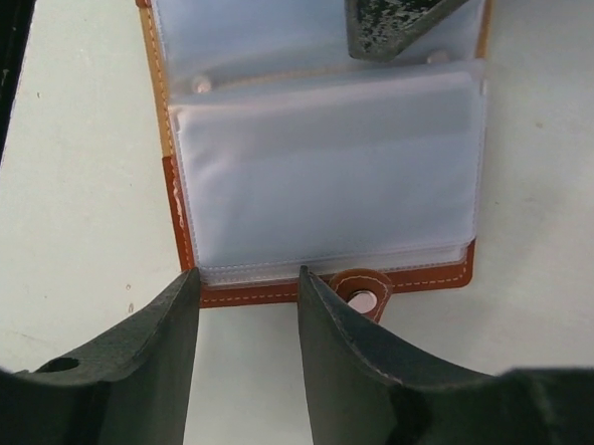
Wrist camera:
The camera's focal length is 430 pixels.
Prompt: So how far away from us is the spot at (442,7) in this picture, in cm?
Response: That's 10.5 centimetres.

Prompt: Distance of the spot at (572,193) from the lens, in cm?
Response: I'd say 16.5 centimetres.

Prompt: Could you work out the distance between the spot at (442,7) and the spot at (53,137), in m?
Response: ~0.118 metres

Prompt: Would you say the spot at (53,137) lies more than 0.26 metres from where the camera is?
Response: No

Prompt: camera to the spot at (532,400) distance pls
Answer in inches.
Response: 1.3 inches.

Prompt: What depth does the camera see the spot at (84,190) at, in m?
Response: Roughly 0.139 metres.

